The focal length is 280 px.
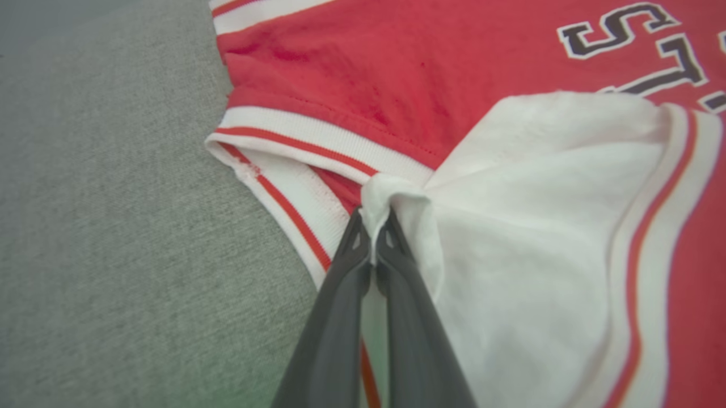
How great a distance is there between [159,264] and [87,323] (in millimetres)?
30

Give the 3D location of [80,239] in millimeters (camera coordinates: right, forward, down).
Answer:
(-106, 99, 17)

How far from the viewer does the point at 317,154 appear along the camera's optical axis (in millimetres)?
101

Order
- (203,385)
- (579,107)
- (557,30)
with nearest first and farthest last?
(203,385) < (579,107) < (557,30)

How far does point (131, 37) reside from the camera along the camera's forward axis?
5.85 inches

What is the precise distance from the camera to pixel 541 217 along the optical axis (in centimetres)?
9.1

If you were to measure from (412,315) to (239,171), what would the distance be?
0.266ft

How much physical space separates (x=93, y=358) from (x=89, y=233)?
4.4 centimetres

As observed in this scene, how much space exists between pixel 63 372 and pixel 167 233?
0.054 meters

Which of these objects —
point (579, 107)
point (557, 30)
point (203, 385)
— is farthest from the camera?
point (557, 30)

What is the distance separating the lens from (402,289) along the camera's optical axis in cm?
6.9

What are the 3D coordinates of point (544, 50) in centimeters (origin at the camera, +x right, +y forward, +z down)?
(8.2, 12.1, -6.6)

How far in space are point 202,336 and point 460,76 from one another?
0.443 ft

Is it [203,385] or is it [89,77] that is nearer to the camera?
[203,385]

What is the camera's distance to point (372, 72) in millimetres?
115

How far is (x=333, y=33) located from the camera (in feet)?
0.410

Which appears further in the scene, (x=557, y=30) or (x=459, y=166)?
(x=557, y=30)

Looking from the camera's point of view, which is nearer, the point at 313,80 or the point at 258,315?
the point at 258,315

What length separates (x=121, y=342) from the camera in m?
0.084

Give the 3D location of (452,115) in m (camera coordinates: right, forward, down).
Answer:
(0.036, 0.108, -0.031)

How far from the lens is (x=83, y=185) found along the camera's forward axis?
0.354 ft

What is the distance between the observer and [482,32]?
0.416 feet

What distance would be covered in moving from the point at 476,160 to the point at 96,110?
0.171m
